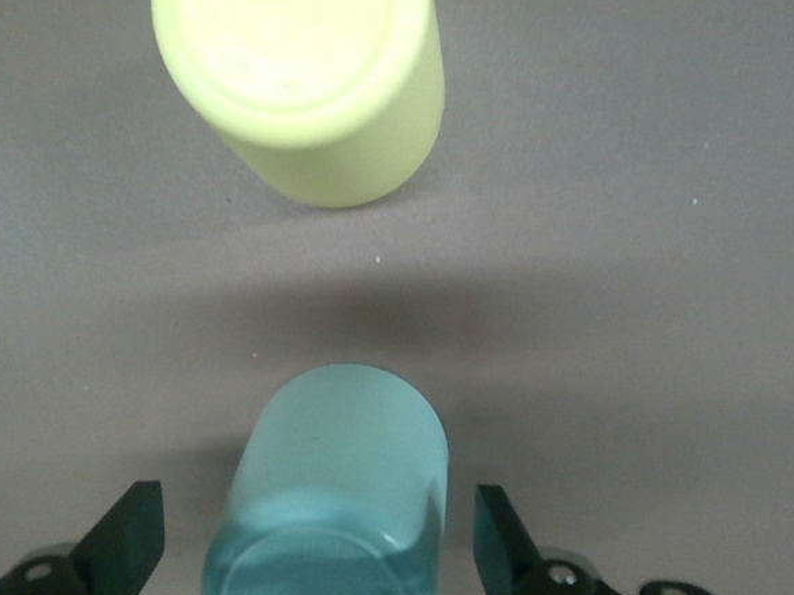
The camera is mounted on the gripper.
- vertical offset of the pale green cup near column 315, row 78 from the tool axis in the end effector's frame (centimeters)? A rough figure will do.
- 11 cm up
